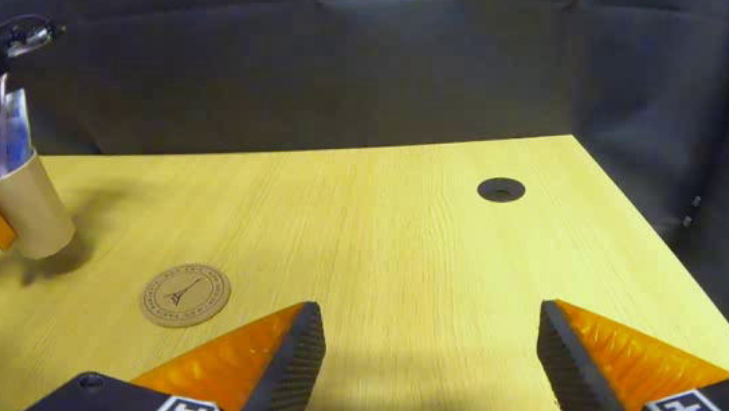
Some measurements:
What is the distance between the camera and pixel (408, 102) (millimetres)? Return JSON.
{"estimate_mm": 565}
I'd like the distance from the camera to pixel (214, 387). [millimetres] Return JSON.
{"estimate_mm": 101}
How far back from the lens is pixel (183, 190) (millimetres)? Return JSON.
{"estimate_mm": 549}
